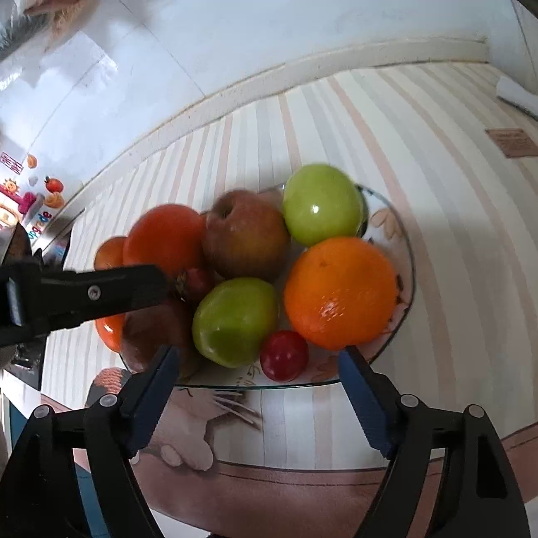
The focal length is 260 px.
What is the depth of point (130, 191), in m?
0.41
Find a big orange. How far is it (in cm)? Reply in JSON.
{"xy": [341, 288], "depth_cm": 11.9}
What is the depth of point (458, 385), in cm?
11.4
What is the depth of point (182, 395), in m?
0.20
